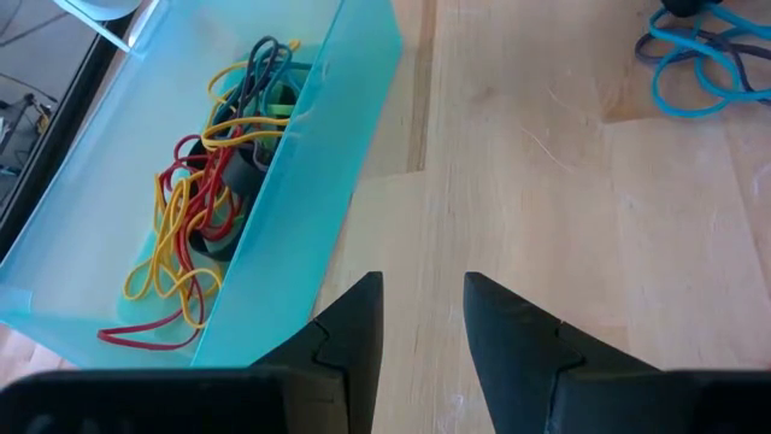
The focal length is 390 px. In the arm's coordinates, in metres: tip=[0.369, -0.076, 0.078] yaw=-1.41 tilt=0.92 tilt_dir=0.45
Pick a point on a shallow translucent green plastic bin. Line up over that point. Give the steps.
Shallow translucent green plastic bin: at (70, 259)
Spot straight below the gripper: (471, 343)
Gap right in the picture ≈ -0.324 m
Gap up in the picture ≈ 0.094 m
Picture right, in the arm's axes = (cos(yaw), sin(yaw)) = (cos(-1.41), sin(-1.41)) = (0.160, -0.987)
Picture up, in the arm's axes = (-sin(yaw), cos(yaw)) = (0.987, 0.160)
Move = gap right · picture right + gap up · picture up = -0.324 · (0.160, -0.987) + 0.094 · (0.987, 0.160) = (0.041, 0.335) m
Target = tip + move = (0.369, -0.076) + (0.041, 0.335) = (0.410, 0.259) m
Length of the move = √(0.041² + 0.335²) = 0.337 m
Lined up to begin with (within 0.02 m)? 0.337 ≥ 0.02, so no
